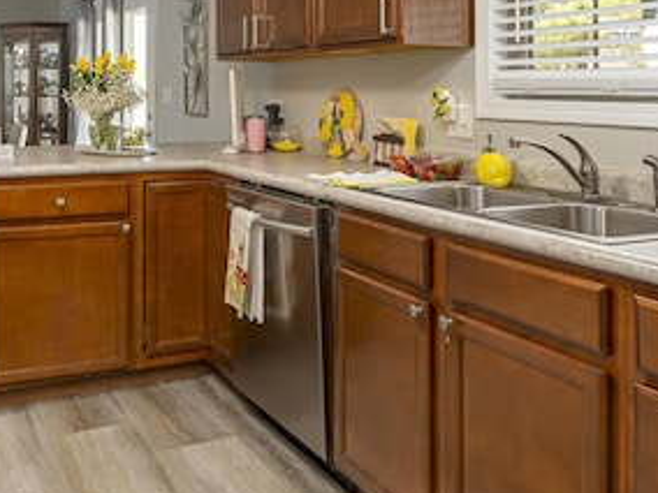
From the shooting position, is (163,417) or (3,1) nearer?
(163,417)

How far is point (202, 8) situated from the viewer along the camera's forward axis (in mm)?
4800

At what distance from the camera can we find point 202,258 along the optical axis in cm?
321

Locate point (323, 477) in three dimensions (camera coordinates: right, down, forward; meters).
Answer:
(-0.03, 0.73, 2.53)

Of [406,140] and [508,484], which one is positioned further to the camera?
[406,140]

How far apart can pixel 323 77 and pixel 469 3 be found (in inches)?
41.3

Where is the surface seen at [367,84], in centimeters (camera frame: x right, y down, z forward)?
(15, -70, 343)

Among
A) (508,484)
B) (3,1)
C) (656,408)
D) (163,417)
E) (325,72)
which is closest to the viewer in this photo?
(656,408)

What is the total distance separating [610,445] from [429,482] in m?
0.59

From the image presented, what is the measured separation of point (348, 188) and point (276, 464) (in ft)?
3.07

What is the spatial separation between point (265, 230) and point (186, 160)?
72cm

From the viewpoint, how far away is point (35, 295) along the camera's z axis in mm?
2851

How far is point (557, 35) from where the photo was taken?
8.43ft

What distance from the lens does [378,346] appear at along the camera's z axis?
2161mm

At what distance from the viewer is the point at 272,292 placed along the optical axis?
2.63 metres

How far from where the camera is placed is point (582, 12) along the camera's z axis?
2.51 meters

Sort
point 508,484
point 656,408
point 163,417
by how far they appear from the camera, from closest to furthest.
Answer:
point 656,408, point 508,484, point 163,417

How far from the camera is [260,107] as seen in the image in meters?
4.26

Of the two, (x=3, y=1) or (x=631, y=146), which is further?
(x=3, y=1)

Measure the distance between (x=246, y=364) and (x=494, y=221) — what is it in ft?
4.52

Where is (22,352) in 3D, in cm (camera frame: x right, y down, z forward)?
(-117, 41, 287)

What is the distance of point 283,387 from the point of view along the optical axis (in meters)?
2.65

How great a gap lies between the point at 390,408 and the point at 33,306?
148 centimetres
